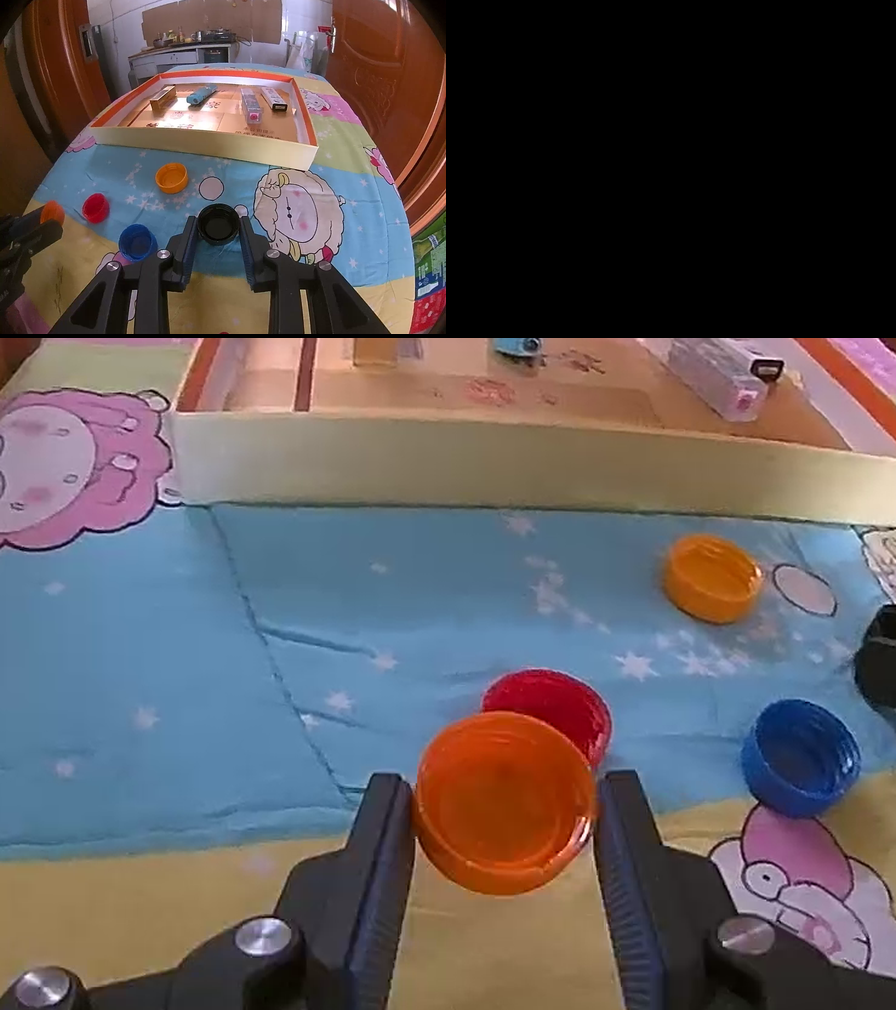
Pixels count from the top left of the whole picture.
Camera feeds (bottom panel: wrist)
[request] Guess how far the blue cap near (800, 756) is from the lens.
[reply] The depth at the blue cap near (800, 756) is 18.2 cm.
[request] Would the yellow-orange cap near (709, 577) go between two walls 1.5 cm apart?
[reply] nope
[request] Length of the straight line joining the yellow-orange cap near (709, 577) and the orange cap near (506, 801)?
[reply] Measured in 3D, the distance from the yellow-orange cap near (709, 577) to the orange cap near (506, 801) is 12.8 cm.
